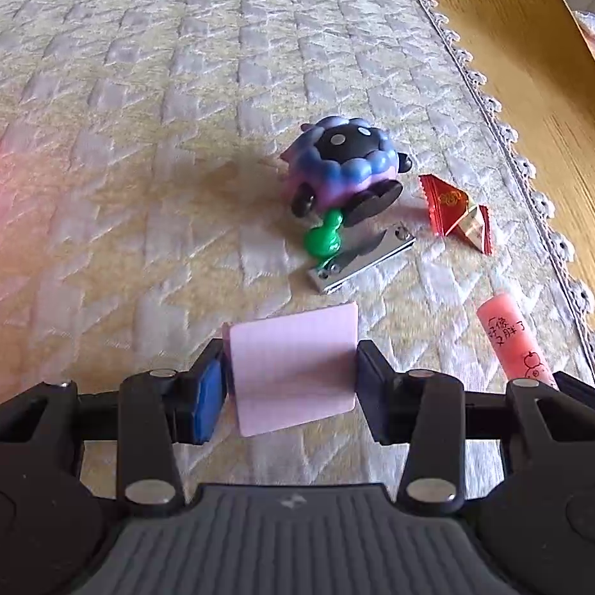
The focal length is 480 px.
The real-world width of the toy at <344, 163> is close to 5.3 cm.
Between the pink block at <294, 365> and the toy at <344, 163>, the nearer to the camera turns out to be the pink block.
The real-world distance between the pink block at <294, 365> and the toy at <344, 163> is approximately 9.7 cm.
